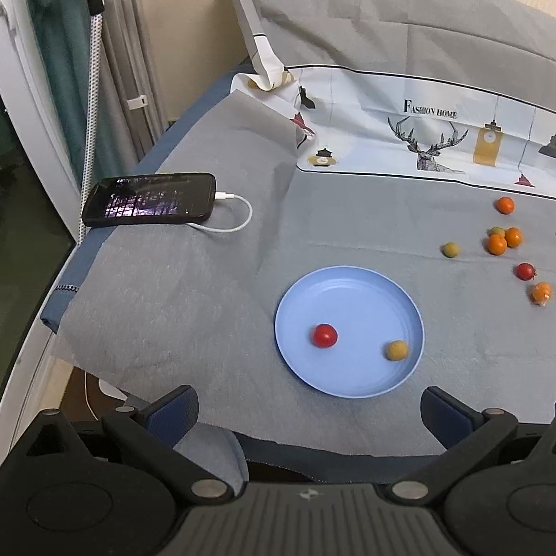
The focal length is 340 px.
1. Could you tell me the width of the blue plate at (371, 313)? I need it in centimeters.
19.9 cm
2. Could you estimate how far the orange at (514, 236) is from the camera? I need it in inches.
22.1 in
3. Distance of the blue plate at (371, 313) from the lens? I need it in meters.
0.480 m
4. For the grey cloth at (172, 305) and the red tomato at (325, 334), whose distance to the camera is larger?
the red tomato
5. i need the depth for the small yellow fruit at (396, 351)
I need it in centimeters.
43.8 cm
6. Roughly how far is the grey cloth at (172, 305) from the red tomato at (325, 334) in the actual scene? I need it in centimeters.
19.7 cm
